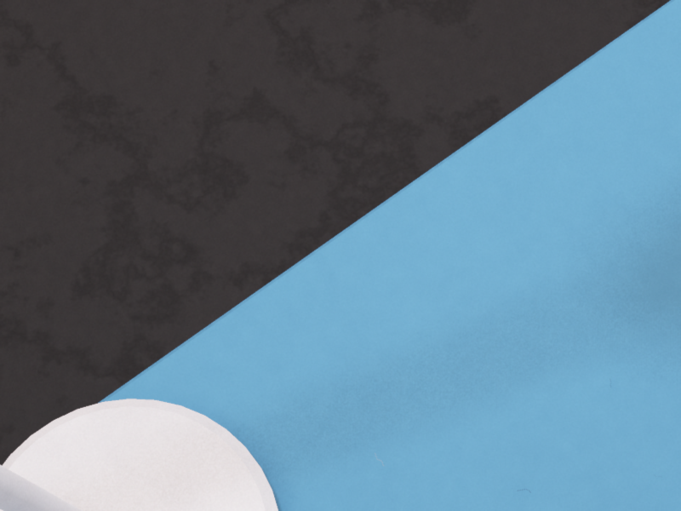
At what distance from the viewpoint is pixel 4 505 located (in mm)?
439

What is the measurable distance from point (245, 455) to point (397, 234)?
4.90 inches

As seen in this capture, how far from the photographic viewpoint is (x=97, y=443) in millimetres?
566

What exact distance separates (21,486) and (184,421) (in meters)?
0.133

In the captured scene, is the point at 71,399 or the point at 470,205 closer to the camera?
the point at 470,205

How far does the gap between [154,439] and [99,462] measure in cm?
2.4

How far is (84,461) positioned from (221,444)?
55 mm

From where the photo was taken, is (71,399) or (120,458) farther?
(71,399)

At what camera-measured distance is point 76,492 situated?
557 mm

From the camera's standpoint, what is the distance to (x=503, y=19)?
1677 millimetres

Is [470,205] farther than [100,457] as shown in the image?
Yes

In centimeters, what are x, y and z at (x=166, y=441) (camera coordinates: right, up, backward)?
(-7.0, -7.5, -56.6)

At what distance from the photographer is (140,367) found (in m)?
1.493

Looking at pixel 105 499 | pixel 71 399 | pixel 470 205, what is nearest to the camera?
pixel 105 499

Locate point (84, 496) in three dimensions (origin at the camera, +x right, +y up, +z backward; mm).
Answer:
(-101, -96, -557)

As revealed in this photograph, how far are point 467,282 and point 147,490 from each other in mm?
165

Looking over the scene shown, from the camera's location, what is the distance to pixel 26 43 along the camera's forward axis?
166.6cm

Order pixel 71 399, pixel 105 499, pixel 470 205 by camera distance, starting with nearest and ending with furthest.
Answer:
pixel 105 499 < pixel 470 205 < pixel 71 399

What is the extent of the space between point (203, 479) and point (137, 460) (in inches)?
1.09

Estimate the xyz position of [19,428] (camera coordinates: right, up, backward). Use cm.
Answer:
(-33.5, -18.1, -146.5)

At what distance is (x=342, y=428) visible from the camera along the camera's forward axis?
23.09 inches

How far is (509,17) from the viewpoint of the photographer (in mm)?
1678

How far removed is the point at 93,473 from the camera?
0.561 meters
